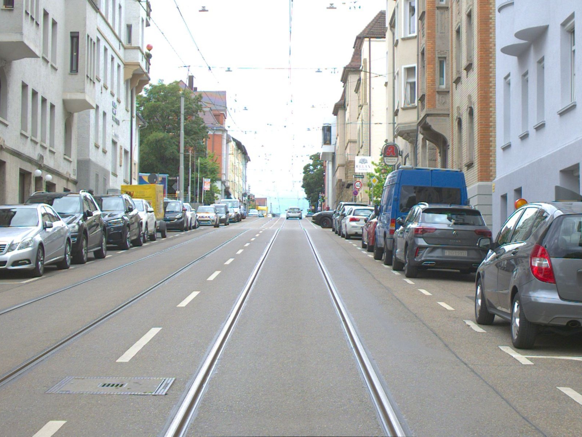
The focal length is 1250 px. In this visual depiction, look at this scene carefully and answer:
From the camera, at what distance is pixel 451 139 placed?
48771 millimetres

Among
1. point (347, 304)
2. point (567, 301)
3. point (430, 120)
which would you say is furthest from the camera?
point (430, 120)

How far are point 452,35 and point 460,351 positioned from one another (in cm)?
3462

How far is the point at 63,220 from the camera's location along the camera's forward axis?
2585 cm

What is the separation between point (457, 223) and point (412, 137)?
42.0m

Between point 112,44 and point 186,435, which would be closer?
point 186,435

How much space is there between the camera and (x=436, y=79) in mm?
48588

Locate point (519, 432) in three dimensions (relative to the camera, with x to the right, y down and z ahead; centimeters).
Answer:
(154, 143, 839)

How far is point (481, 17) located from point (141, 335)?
29951 millimetres

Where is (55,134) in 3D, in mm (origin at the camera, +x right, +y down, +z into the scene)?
(-8796, -3100, 46669)

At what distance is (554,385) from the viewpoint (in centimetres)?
1081

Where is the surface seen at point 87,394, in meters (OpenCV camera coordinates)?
(-1.59, 1.36, 9.72)

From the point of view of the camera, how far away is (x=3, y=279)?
23.6 meters

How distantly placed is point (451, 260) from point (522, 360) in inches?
491

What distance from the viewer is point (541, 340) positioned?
13.0m

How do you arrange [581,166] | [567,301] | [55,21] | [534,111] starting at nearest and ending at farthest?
[567,301]
[581,166]
[534,111]
[55,21]

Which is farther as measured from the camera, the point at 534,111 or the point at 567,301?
the point at 534,111

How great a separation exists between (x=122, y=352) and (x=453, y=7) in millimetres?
36061

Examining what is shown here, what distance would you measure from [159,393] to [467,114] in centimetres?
3554

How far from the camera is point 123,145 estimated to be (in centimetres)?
6317

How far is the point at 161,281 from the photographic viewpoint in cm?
2284

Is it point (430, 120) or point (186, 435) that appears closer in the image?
point (186, 435)

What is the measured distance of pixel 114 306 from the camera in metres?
17.5
